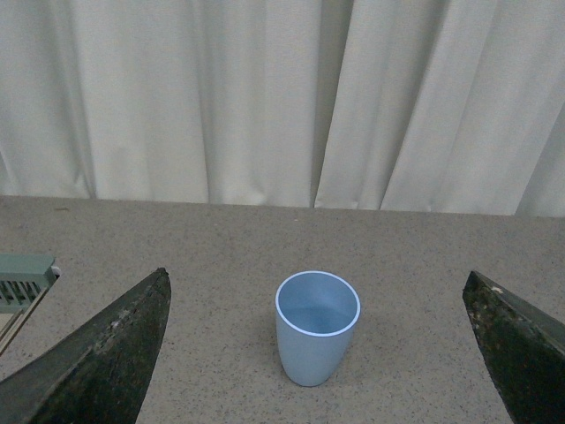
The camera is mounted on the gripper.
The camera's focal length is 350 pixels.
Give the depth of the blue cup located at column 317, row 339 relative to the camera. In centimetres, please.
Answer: Somewhere near 29.9cm.
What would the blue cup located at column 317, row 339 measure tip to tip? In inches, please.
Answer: 4.6in, roughly.
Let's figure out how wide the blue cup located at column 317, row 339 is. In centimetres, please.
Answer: 7.2cm, roughly.
